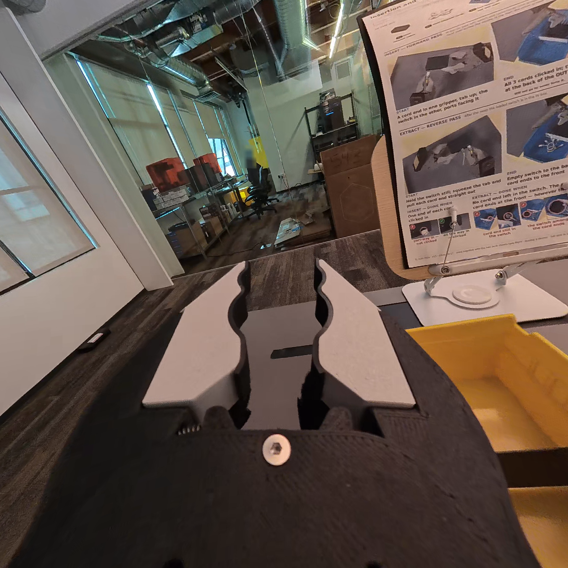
What depth does the camera see the spot at (x=168, y=226) at, in feet?
11.9 ft

What depth does the camera see the spot at (x=276, y=243) at, in feet?
10.2 ft

What depth does the camera see the spot at (x=259, y=15) at, in feet?
11.3 ft

